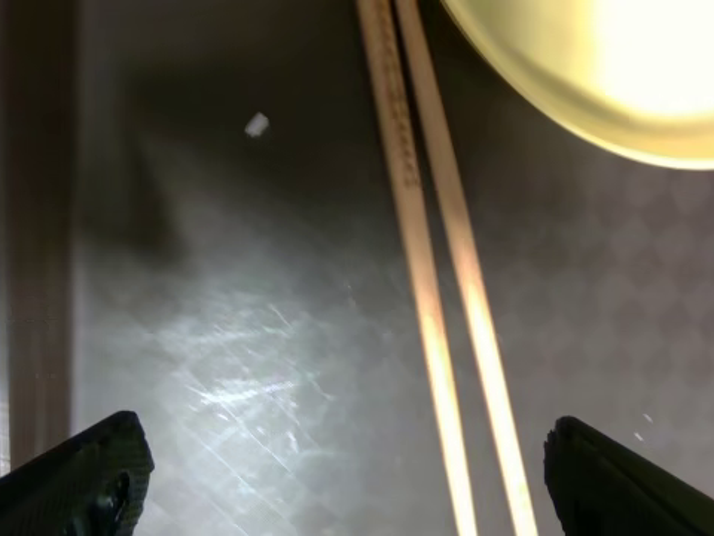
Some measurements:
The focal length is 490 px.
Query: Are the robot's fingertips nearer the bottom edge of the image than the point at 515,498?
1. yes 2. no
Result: 2.
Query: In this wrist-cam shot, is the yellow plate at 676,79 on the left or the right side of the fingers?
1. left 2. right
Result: 2.
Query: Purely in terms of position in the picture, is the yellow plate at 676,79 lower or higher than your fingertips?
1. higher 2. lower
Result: 1.
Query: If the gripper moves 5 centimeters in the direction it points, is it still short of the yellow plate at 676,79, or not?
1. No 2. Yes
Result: 2.
